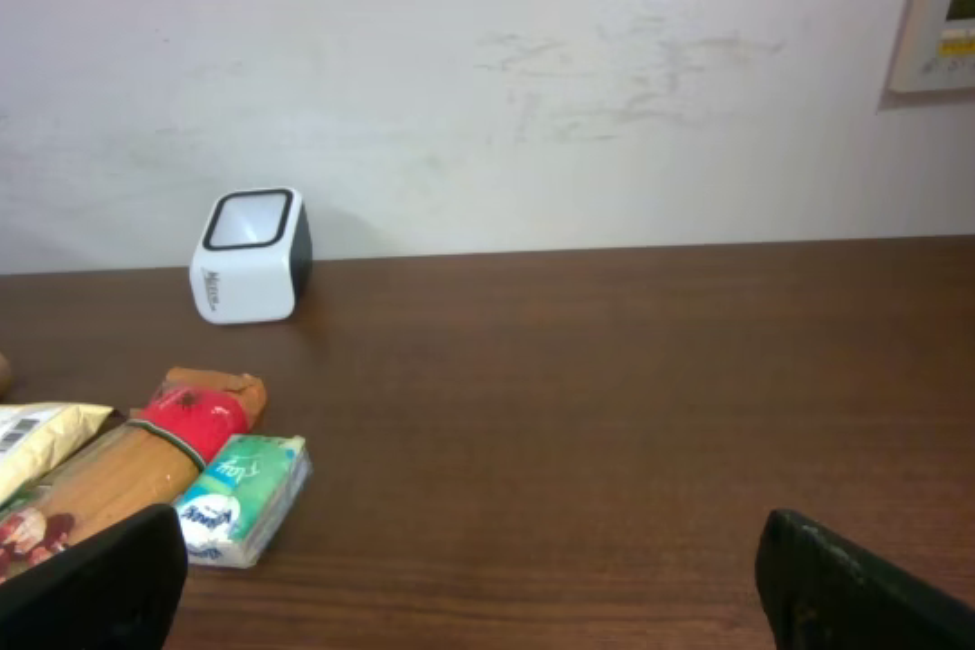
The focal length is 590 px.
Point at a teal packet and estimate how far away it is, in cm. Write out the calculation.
Pixel: (239, 499)
Opposite edges: (196, 562), (275, 439)
Span in the image = sqrt((275 - 196)**2 + (562 - 439)**2) = 146 px
True span ~ 7.4 cm
Distance = focal length * true span / span in the image = 590 * 7.4 / 146 = 29.9 cm
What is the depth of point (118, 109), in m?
0.59
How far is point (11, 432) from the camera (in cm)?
35.1
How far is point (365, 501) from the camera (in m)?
0.34
